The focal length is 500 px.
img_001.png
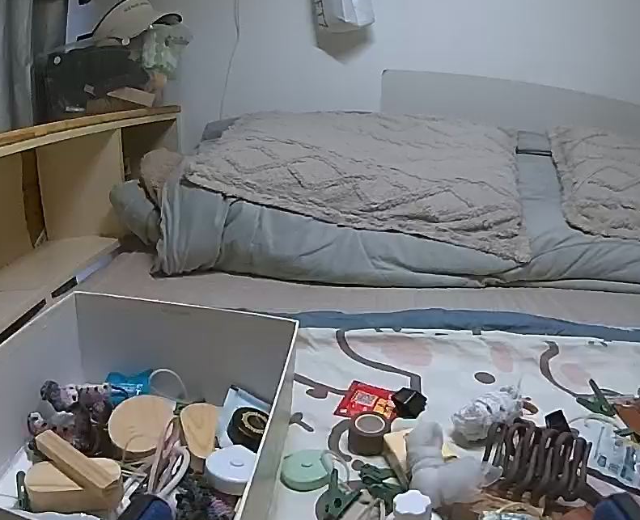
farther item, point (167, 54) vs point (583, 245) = point (167, 54)
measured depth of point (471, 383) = 0.550 meters
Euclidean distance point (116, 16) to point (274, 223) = 0.730 meters
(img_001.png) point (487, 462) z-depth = 0.344 meters
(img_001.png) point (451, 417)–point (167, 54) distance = 1.091 meters
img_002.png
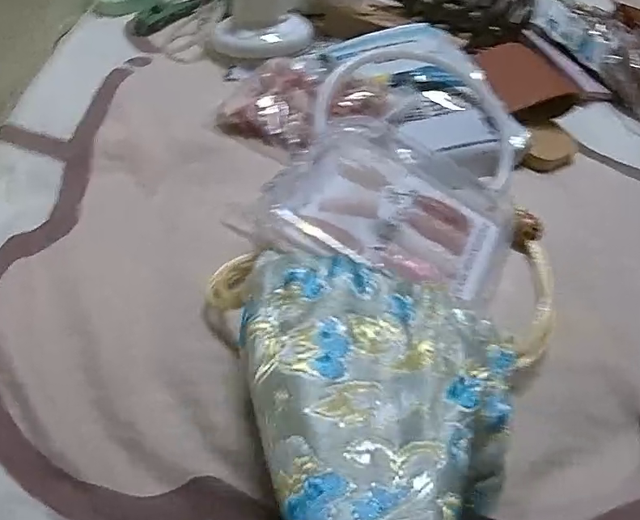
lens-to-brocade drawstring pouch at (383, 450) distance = 0.092 meters
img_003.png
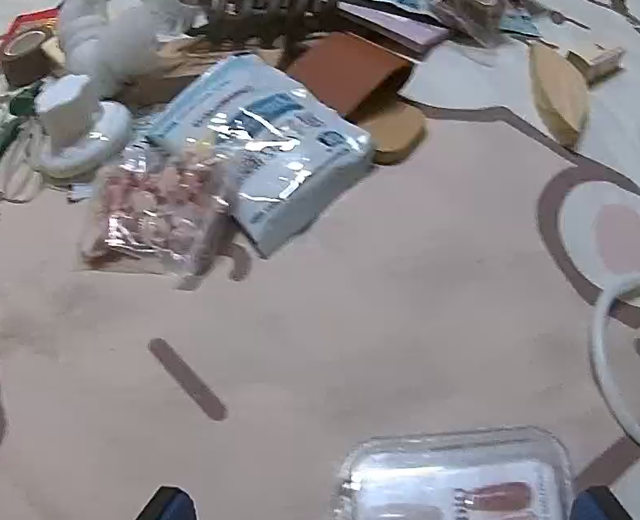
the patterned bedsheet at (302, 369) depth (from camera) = 0.162 meters
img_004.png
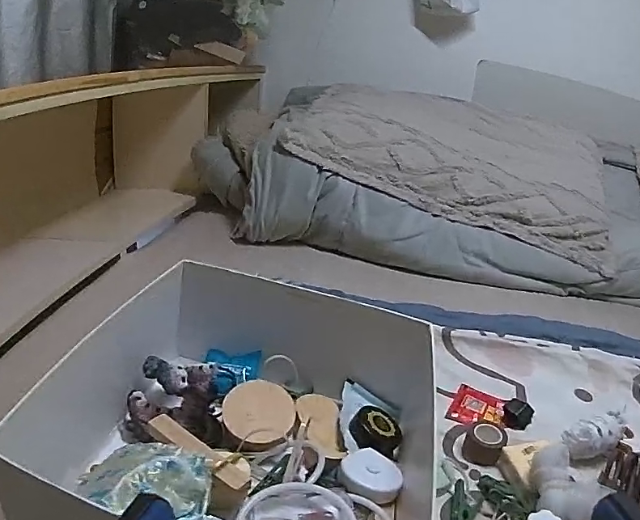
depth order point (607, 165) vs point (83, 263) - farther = point (607, 165)
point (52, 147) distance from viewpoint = 0.882 meters
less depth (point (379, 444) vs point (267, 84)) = point (379, 444)
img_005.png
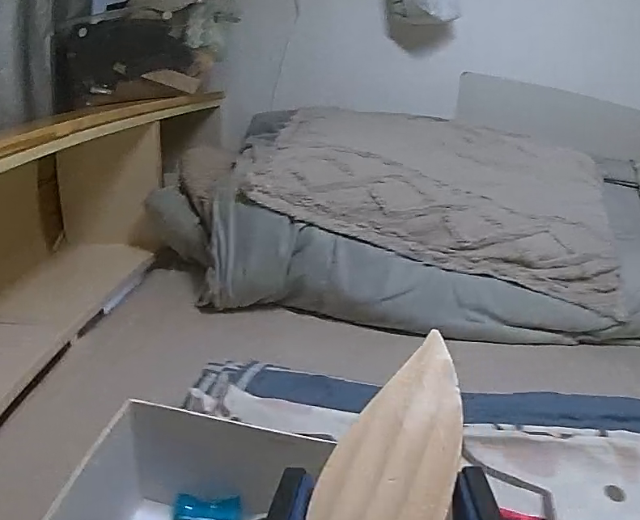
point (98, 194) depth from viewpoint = 0.924 meters
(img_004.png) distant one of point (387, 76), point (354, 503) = point (387, 76)
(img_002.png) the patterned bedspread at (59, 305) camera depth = 0.135 meters
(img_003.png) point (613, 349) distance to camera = 0.168 meters
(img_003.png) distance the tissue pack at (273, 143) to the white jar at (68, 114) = 0.096 meters
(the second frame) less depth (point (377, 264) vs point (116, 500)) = point (116, 500)
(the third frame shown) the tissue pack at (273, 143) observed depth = 0.204 meters
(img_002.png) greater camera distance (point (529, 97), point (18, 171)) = point (529, 97)
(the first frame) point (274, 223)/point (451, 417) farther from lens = point (274, 223)
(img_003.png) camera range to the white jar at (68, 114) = 0.198 meters
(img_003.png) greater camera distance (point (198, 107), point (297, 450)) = point (198, 107)
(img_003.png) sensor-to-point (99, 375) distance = 0.160 meters
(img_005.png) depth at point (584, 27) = 0.968 meters
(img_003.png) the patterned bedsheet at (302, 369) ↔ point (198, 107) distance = 0.128 meters
